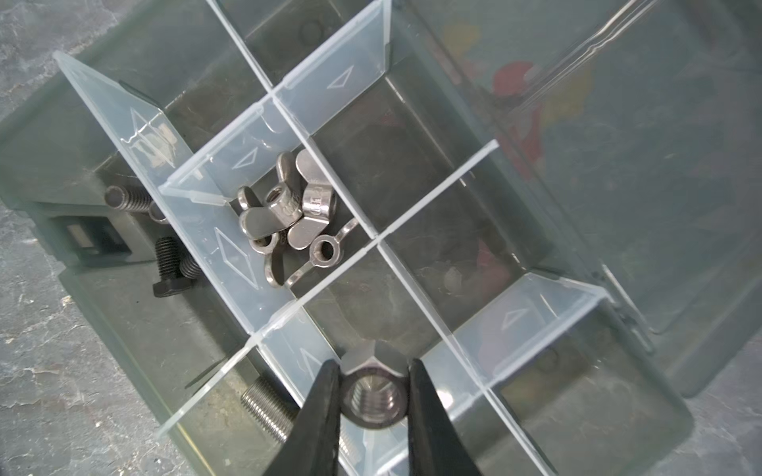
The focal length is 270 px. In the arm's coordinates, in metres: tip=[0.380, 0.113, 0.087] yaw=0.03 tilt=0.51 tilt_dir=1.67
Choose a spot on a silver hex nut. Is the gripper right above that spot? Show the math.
Silver hex nut: pixel (373, 397)
Where the gripper would land: (371, 380)
Error right in the picture ≈ 0.001 m
Error up in the picture ≈ -0.001 m
Picture right, in the arm's axes = (cos(yaw), sin(yaw)) = (cos(0.03), sin(0.03)) = (1.000, 0.030)
Picture up, in the arm's axes = (-sin(yaw), cos(yaw)) = (-0.030, 1.000)
Move = error right * picture right + error up * picture up = 0.001 * (1.000, 0.030) + (-0.001) * (-0.030, 1.000) = (0.001, -0.001) m
New position = tip + move = (0.380, 0.113) + (0.001, -0.001) = (0.381, 0.112) m
Distance to move = sqrt(0.001^2 + (-0.001)^2) = 0.001 m
Lined up (within 0.02 m)? 0.001 < 0.02, so yes
